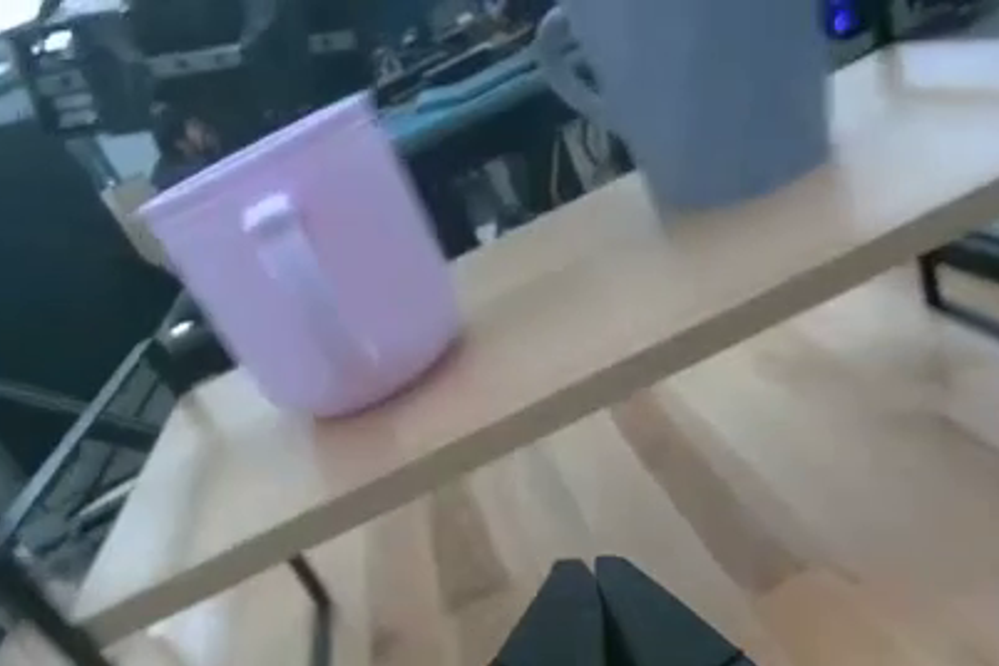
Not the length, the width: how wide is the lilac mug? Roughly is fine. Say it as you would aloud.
eighty millimetres
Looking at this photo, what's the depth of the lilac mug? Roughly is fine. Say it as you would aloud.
two hundred forty-seven millimetres
